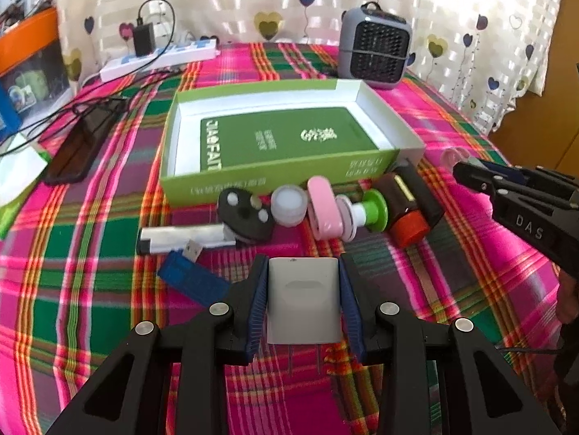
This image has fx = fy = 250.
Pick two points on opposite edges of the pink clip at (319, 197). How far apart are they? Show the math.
True span ≈ 4.9 cm
Edges: (314, 176), (330, 238)
Span in pixels = √((330 − 314)² + (238 − 176)²) = 64 px
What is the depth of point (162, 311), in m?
0.13
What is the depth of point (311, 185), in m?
0.19
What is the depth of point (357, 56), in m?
0.33
